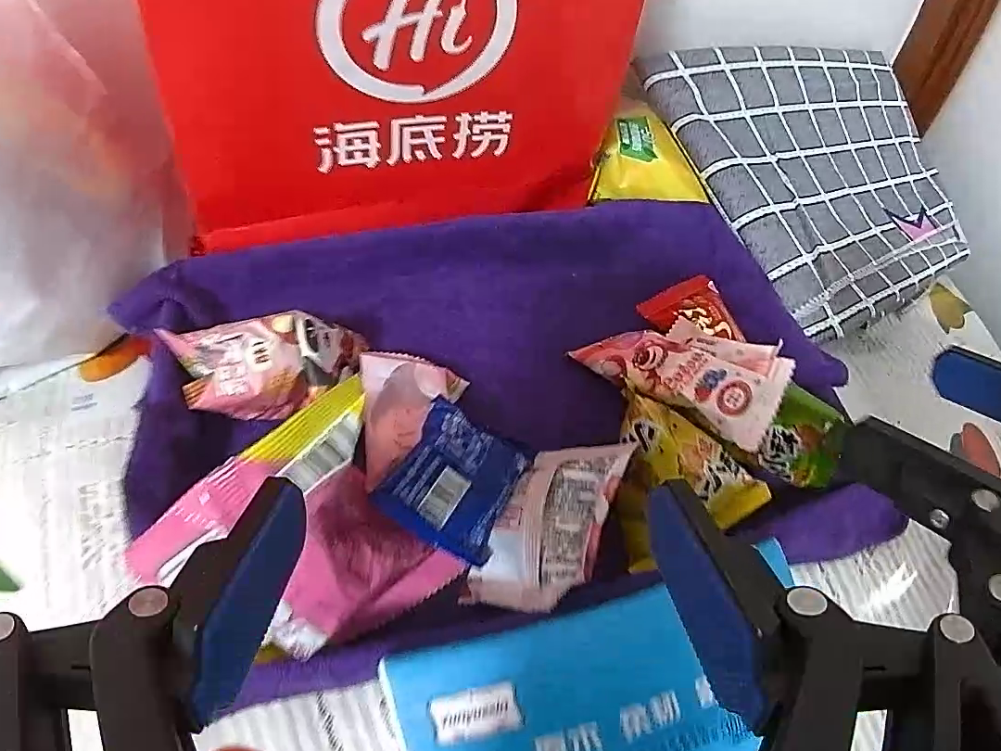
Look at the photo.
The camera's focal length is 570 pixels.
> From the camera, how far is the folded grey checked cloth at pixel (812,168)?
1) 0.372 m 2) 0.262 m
1
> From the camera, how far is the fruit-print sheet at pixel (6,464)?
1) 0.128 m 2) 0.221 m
2
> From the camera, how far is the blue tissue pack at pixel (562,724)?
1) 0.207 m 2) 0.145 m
2
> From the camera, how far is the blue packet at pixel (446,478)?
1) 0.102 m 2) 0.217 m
2
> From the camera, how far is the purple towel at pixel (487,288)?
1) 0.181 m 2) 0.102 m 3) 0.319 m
3
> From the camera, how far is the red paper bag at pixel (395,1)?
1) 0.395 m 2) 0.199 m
2
